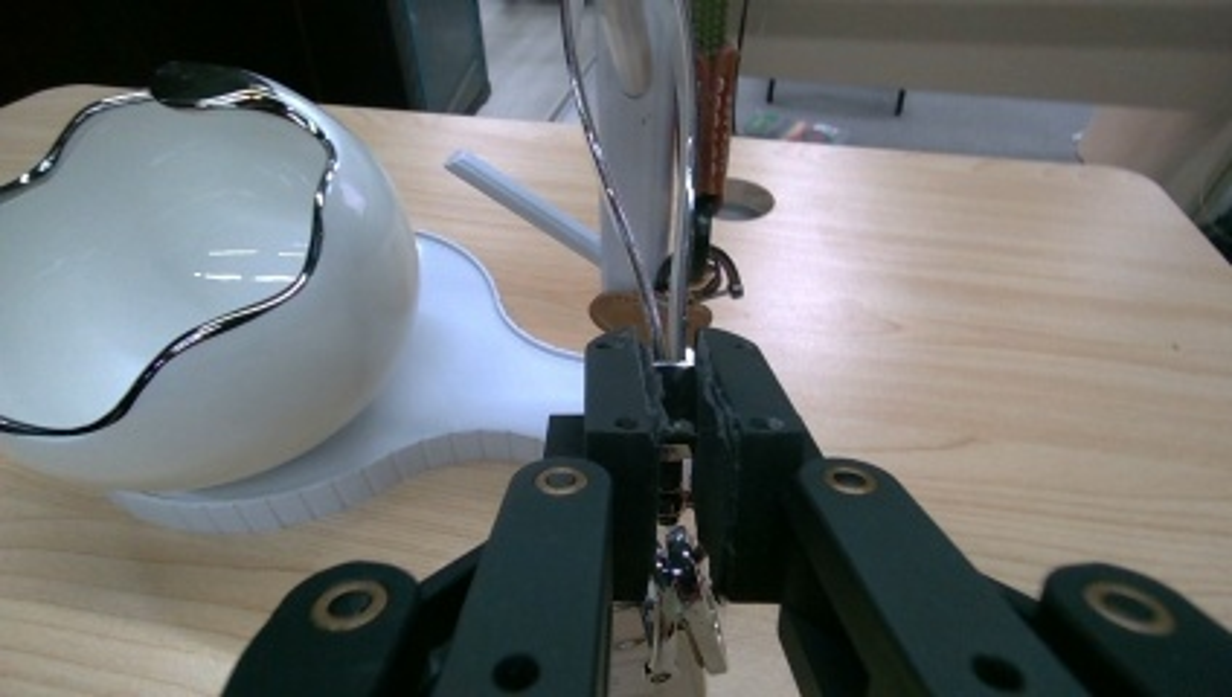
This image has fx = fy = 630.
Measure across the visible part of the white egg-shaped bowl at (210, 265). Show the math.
Real span ≈ 12.2 cm
Edge pixels: (209, 68), (209, 483)
Apparent span = 483 - 68 = 415 px
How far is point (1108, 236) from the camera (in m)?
0.34
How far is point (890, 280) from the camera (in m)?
0.31
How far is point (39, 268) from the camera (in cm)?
20.7
